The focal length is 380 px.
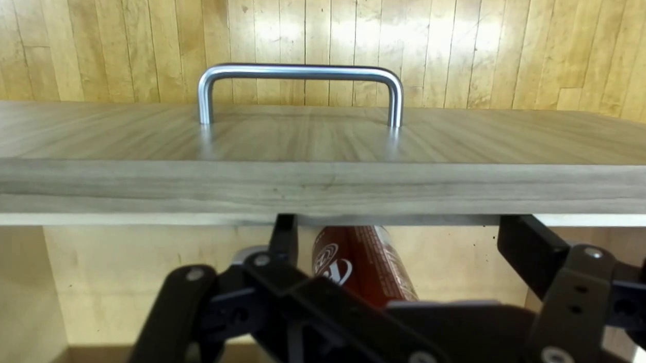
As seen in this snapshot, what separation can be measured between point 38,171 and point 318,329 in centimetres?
12.4

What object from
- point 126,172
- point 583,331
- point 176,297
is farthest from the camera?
point 126,172

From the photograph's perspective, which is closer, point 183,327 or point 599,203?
point 183,327

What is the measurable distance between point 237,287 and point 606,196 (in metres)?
0.144

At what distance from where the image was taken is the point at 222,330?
0.114 metres

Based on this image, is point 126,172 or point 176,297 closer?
point 176,297

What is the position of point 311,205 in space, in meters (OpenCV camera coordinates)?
(-0.004, 0.009, 0.147)

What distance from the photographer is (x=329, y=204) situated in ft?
0.482

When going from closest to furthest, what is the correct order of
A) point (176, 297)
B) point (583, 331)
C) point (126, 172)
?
point (583, 331) < point (176, 297) < point (126, 172)

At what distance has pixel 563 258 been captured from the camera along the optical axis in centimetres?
12.2

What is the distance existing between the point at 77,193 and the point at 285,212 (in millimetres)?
78

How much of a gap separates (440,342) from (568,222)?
0.099 meters

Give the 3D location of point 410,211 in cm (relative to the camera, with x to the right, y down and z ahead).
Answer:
(3.4, 1.2, 14.7)

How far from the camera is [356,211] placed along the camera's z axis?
0.485 feet

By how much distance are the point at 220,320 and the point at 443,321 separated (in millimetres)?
64

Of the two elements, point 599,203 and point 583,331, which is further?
point 599,203

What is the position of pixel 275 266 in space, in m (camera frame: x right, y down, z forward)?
(-0.014, 0.025, 0.113)

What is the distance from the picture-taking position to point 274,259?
4.59 inches

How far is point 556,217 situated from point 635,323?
0.047 meters

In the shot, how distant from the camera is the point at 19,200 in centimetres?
14.5

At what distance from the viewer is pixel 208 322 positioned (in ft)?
0.343

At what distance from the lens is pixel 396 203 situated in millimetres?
147

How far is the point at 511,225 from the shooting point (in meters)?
0.151
